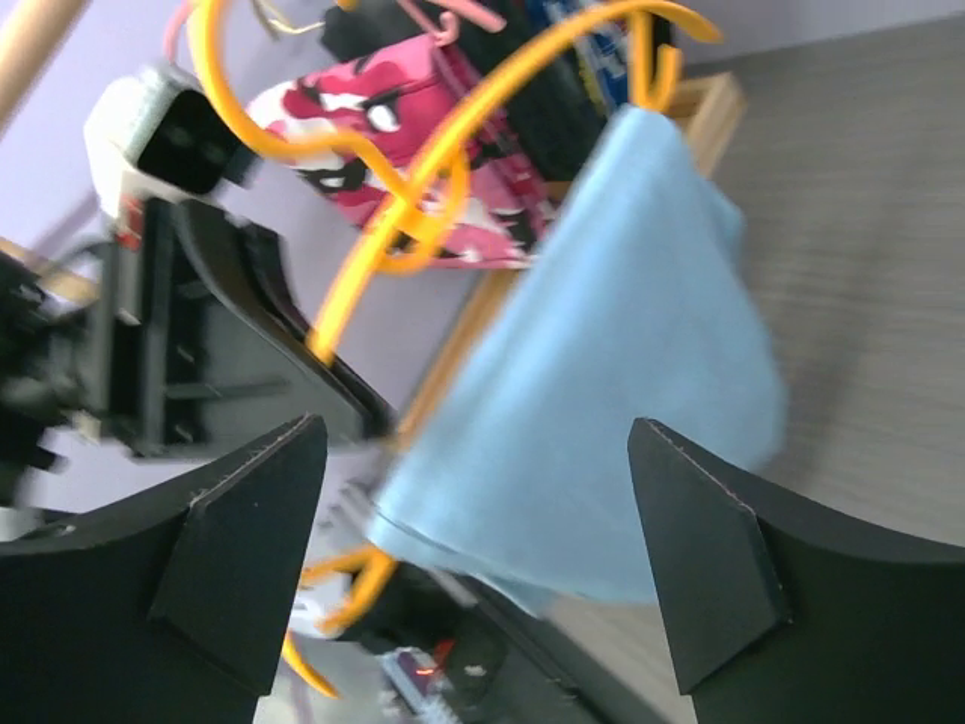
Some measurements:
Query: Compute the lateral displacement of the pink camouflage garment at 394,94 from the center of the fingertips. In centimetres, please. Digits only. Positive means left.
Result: +7.3
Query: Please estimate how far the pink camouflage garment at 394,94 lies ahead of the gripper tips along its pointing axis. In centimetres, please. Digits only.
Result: 39.0
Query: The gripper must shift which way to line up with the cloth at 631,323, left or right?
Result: right
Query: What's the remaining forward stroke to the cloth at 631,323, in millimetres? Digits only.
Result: 132
